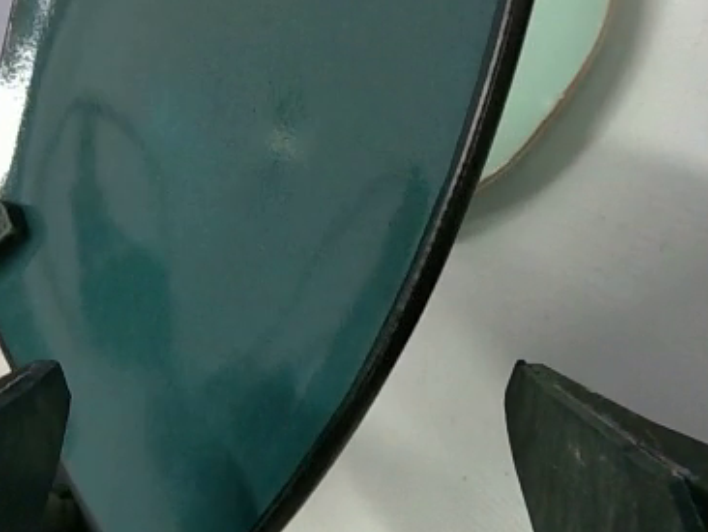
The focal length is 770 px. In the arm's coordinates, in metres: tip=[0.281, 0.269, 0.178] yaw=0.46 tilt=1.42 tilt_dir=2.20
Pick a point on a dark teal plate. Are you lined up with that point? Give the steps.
Dark teal plate: pixel (273, 2)
Going straight down, the gripper lands at: (281, 378)
Error right in the image ≈ 0.027 m
Error up in the image ≈ 0.063 m
Image right, in the arm's axes = (cos(yaw), sin(yaw)) = (cos(0.46), sin(0.46)) = (0.896, 0.444)
Image up, in the arm's axes = (-sin(yaw), cos(yaw)) = (-0.444, 0.896)
Move = error right × image right + error up × image up = 0.027 × (0.896, 0.444) + 0.063 × (-0.444, 0.896) = (-0.004, 0.068) m
Goal = tip + move = (0.281, 0.269) + (-0.004, 0.068) = (0.277, 0.337) m
Length of the move = √((-0.004)² + 0.068²) = 0.068 m
Lined up (within 0.02 m)? 0.068 ≥ 0.02, so no
